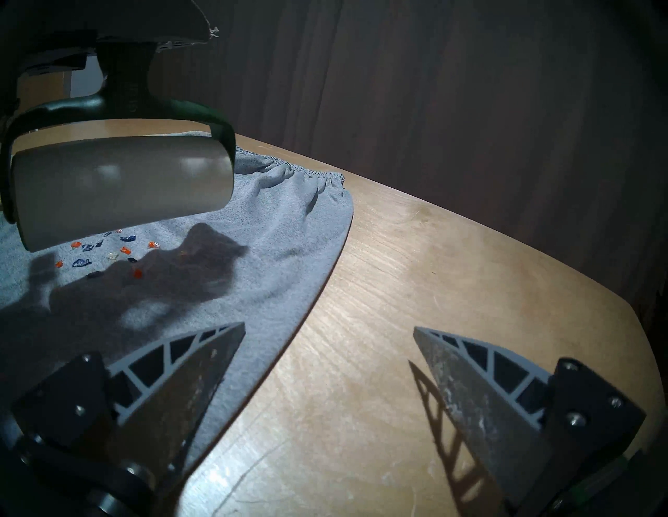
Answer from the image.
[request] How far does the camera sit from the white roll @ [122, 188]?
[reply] 9.1 centimeters
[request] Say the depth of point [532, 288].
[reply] 23.0 centimeters
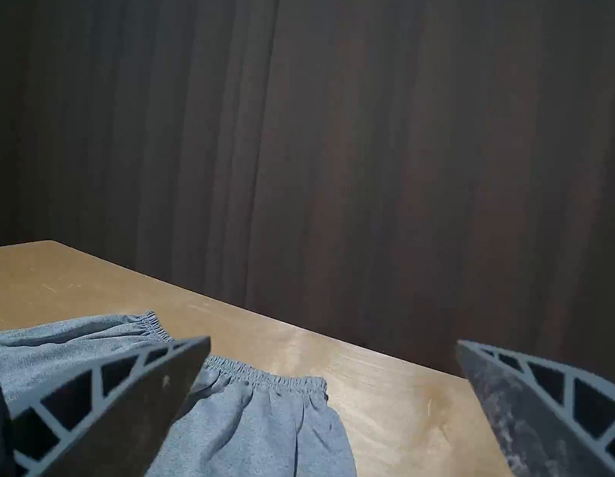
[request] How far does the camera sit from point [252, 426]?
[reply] 31.2 centimeters
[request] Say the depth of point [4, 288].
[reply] 52.2 centimeters
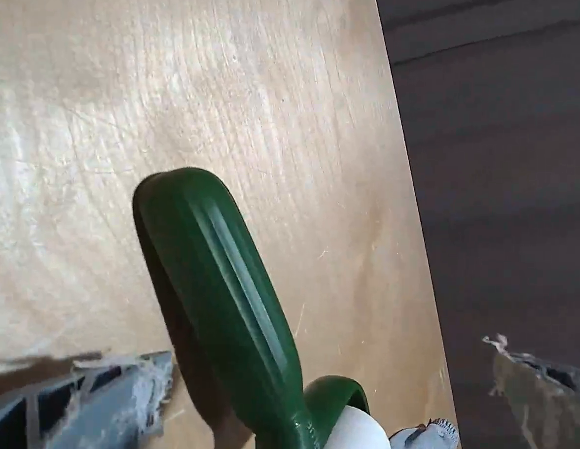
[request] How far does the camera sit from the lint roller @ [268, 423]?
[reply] 15.1 centimeters
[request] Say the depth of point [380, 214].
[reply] 39.4 centimeters
